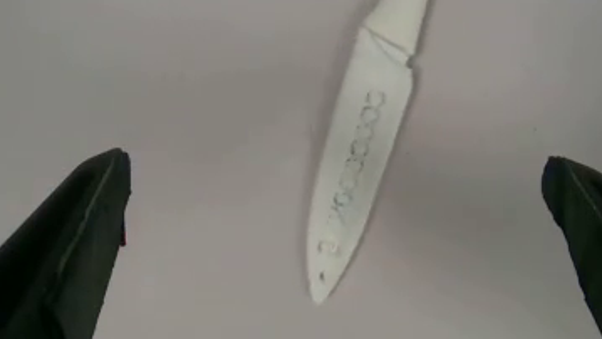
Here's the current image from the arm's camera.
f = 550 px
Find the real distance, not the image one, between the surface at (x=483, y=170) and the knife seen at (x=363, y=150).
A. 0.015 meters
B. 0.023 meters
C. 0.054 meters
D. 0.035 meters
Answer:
C
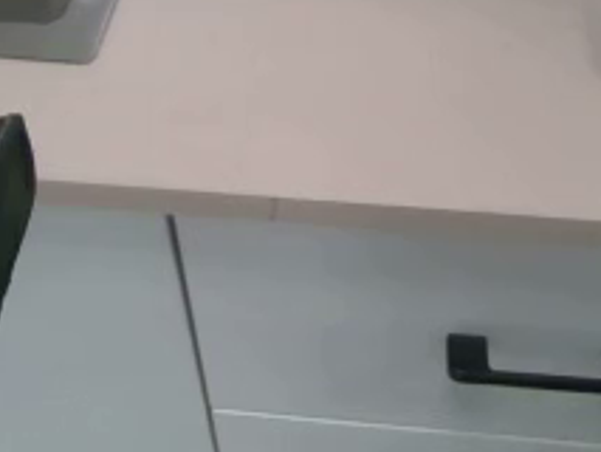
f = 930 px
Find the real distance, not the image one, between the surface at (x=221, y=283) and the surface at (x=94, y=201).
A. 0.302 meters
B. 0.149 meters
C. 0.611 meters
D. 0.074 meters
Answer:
D
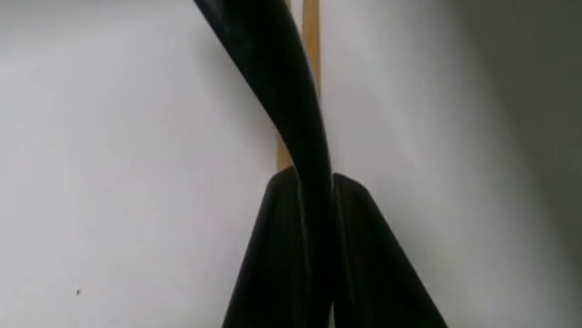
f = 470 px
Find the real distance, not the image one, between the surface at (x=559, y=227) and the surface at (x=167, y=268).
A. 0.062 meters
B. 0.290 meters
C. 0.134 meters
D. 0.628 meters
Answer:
C
